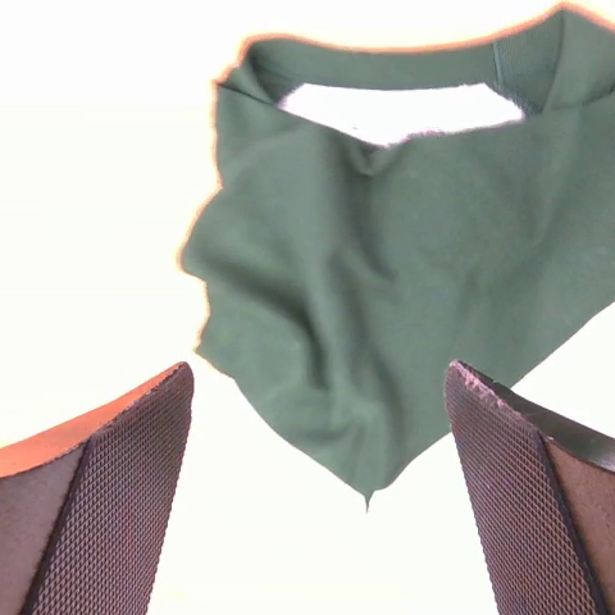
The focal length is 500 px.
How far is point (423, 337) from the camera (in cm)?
28.8
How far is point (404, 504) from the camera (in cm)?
30.6
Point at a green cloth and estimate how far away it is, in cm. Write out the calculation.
Pixel: (361, 265)
Endpoints: (325, 466), (482, 42)
Span in the image = √((482 - 325)² + (466 - 42)²) = 452 px
Actual span ≈ 26.4 cm
Distance = focal length × actual span / span in the image = 500 × 26.4 / 452 = 29.2 cm
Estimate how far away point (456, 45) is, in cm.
25.5
